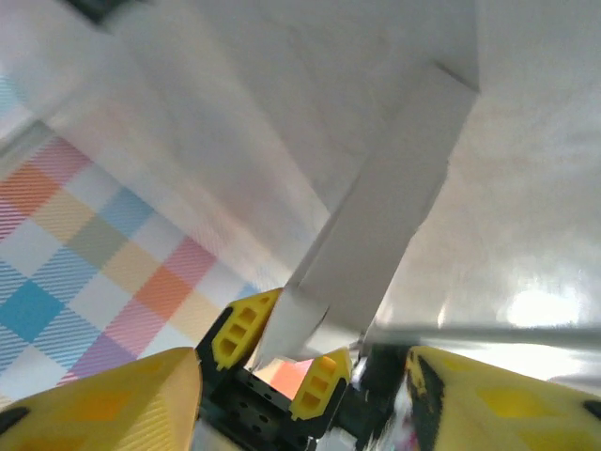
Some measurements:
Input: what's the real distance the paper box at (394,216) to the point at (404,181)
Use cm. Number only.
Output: 1.6
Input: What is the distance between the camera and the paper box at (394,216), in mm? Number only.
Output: 143
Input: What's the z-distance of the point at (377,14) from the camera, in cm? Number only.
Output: 17.1
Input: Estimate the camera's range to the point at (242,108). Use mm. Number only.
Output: 295
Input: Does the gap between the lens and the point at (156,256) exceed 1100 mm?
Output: No
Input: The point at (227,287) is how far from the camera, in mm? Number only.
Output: 835
